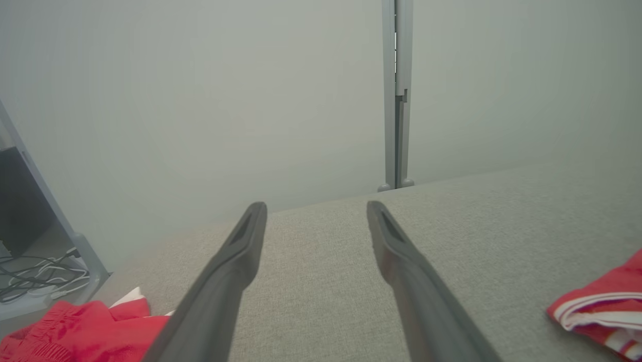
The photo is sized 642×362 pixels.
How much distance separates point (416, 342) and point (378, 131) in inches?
26.81

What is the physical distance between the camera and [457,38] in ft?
2.046

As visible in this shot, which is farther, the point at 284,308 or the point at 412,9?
the point at 412,9

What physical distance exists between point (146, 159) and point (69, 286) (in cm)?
61.0

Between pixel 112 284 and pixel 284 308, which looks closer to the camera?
pixel 284 308

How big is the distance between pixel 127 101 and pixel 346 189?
615 millimetres

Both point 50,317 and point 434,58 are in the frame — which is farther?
point 434,58

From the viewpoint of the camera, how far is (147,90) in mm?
591

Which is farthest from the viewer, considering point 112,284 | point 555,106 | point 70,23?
point 555,106

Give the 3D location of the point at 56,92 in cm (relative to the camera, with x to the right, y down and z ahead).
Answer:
(-62.9, -20.9, 56.5)

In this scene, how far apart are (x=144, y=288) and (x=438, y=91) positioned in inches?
29.56

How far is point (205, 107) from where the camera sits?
2.047 ft

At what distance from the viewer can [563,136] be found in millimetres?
776

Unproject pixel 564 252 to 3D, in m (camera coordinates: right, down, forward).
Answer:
(0.252, 0.074, 0.254)

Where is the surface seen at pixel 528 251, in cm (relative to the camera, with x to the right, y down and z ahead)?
(22.0, 7.4, 26.4)

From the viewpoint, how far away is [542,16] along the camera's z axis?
2.025ft

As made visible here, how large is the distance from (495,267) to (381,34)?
0.564 meters

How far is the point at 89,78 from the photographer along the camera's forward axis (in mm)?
563

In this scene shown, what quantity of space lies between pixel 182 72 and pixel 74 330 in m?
0.537

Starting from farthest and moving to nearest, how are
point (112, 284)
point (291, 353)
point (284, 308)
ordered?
point (112, 284), point (284, 308), point (291, 353)

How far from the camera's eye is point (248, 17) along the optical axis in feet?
1.816

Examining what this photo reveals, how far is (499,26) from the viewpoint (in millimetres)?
620

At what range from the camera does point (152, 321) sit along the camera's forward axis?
0.781 feet
